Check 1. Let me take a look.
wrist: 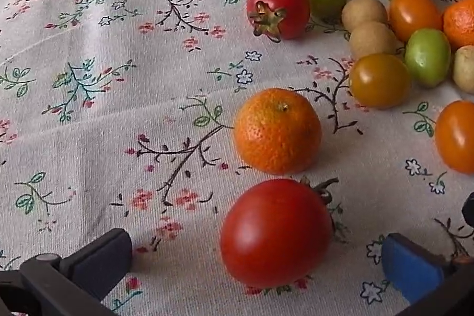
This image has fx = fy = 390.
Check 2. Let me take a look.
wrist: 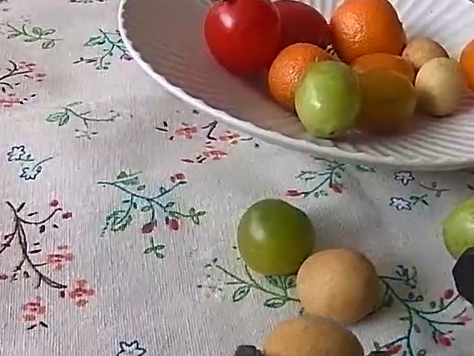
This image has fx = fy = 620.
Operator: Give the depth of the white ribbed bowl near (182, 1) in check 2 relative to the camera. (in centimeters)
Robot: 29.6 cm.
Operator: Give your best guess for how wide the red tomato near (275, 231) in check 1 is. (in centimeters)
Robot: 3.8 cm.
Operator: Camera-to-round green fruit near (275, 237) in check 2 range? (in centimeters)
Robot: 21.3 cm.
